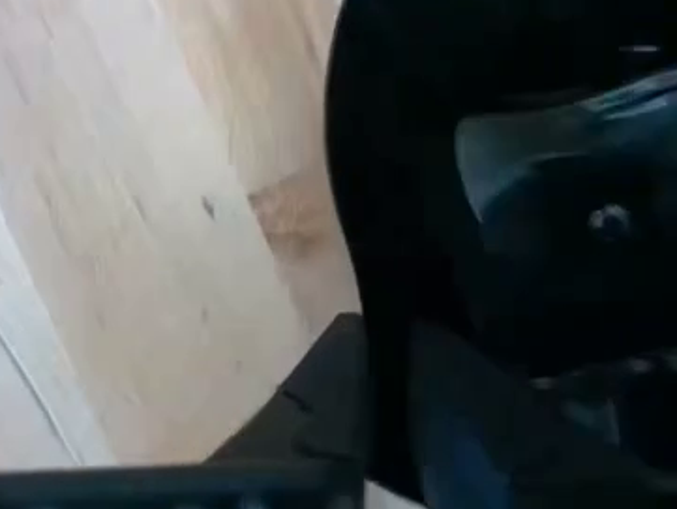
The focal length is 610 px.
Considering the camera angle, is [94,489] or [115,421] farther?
[115,421]

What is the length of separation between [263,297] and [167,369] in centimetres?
2.3

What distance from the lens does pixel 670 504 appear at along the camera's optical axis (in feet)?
0.120

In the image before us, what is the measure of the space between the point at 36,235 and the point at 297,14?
6.8cm

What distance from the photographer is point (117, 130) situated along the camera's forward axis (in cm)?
11.9

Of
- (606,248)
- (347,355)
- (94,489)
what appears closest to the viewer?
(94,489)

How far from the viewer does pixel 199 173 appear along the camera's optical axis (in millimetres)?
121

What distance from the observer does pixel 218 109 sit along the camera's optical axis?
12.2 centimetres

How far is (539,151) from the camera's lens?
0.112 meters

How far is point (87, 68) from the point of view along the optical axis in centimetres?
11.8

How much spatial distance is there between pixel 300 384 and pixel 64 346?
0.061 metres

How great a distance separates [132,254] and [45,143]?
27mm

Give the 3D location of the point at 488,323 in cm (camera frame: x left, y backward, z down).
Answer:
(-2.7, -11.0, 1.2)

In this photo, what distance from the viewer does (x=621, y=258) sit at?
111 millimetres

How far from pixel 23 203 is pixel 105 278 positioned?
21 millimetres

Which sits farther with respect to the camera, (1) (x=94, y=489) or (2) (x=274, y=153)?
(2) (x=274, y=153)

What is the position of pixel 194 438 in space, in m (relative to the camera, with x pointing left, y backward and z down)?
(0.028, -0.120, 0.036)

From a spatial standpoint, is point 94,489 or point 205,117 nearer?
point 94,489

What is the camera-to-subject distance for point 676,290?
11.1cm

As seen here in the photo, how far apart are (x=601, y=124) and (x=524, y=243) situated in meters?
0.026

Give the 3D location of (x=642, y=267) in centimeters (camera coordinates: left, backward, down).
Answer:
(-5.6, -11.1, 0.2)

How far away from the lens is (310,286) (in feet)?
0.407

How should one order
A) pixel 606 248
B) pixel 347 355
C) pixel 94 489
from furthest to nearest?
pixel 606 248
pixel 347 355
pixel 94 489
